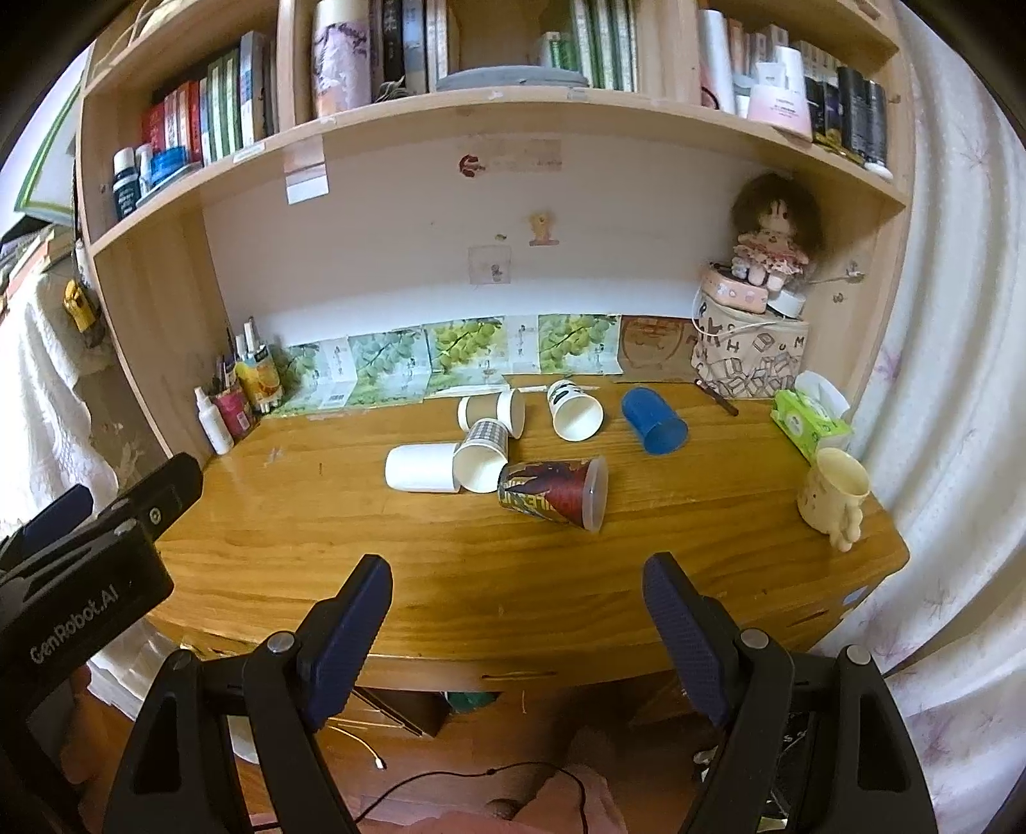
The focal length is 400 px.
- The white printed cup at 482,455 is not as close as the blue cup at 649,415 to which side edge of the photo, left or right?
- Right
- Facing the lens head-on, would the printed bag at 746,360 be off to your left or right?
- Left
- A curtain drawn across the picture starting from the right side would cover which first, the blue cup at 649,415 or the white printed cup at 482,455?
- The blue cup
